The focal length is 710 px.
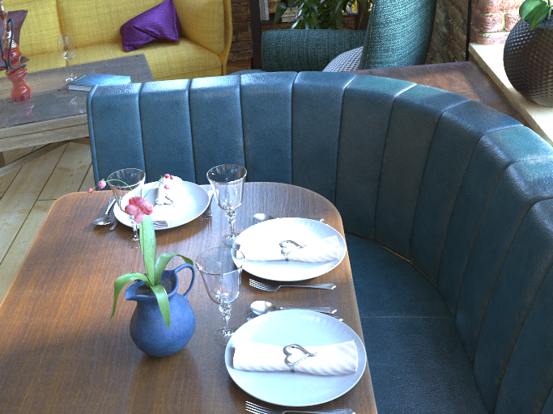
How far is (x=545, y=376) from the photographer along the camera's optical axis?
4.76 feet

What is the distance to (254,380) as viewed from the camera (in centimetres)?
139

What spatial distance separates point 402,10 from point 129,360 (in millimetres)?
1591

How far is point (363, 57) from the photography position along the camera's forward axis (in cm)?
256

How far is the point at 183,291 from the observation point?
165 cm

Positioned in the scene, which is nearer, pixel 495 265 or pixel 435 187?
pixel 495 265

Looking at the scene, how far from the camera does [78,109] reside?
10.2 ft

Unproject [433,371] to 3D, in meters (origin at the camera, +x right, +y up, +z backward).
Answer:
(0.37, -0.39, -1.84)

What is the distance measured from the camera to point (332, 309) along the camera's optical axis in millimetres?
1575

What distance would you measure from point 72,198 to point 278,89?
75 centimetres

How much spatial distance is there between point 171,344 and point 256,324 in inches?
7.7

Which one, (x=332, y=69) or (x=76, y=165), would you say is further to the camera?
(x=76, y=165)

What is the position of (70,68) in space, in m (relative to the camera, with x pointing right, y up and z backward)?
(-1.09, 0.73, -3.63)

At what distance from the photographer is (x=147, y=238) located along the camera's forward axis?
1.41 meters

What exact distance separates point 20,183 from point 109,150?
4.79ft

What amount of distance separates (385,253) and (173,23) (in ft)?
8.33

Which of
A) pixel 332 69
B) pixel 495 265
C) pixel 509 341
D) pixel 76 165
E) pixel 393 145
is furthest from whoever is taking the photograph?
pixel 76 165

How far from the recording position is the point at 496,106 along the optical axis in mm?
2132

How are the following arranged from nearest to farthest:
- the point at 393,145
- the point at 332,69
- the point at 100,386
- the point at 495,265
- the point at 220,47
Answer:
the point at 100,386 < the point at 495,265 < the point at 393,145 < the point at 332,69 < the point at 220,47

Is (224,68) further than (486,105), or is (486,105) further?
(224,68)

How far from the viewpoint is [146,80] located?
11.1 ft

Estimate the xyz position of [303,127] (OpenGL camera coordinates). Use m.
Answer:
(0.08, 0.26, -2.34)

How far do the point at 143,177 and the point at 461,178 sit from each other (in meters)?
0.84
